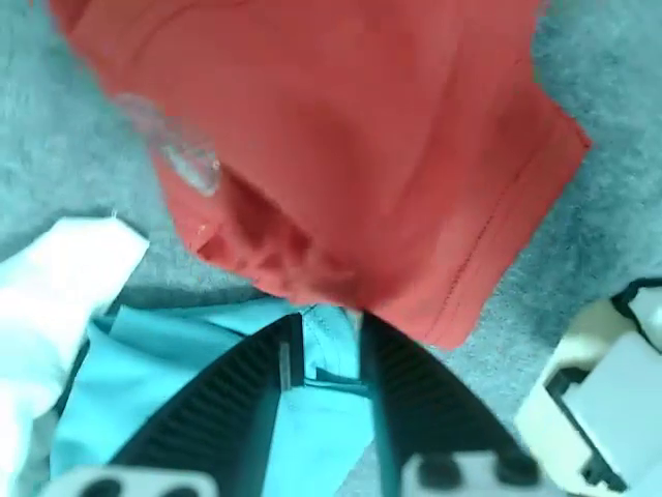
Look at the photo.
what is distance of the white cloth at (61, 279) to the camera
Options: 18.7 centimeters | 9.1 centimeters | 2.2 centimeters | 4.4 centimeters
18.7 centimeters
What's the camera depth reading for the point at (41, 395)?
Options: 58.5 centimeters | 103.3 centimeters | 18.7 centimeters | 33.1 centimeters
18.7 centimeters
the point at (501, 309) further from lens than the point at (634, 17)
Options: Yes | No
Yes
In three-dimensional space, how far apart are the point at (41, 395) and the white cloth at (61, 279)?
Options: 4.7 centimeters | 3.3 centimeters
4.7 centimeters
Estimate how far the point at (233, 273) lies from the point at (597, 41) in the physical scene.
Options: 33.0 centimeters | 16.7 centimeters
16.7 centimeters
